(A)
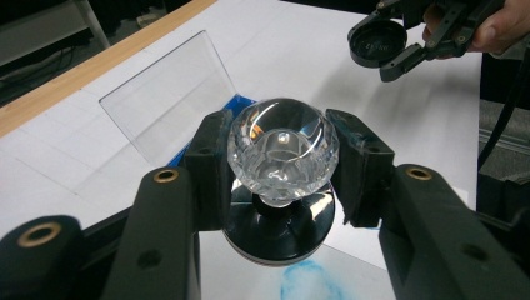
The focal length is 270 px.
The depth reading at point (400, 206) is 3 inches.
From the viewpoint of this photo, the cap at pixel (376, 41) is 11 inches away.
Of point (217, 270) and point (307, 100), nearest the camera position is point (217, 270).
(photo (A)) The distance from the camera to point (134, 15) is 81 inches.
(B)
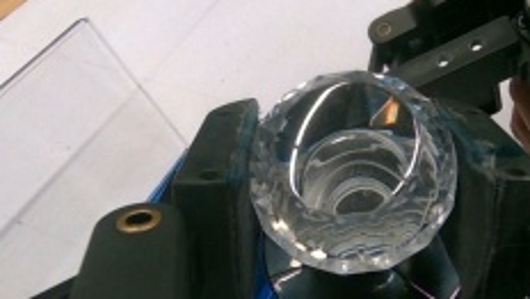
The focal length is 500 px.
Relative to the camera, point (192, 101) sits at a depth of 13 inches.
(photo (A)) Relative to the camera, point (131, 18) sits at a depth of 80 inches.
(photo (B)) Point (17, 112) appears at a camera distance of 8 inches.
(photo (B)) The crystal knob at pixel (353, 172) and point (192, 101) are 9 inches apart.
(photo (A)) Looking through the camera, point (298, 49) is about 17 inches away.
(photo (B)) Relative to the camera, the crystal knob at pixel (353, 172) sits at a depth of 4 inches.
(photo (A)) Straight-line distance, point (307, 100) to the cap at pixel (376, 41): 4 inches.
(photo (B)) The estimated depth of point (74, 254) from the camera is 10 inches.
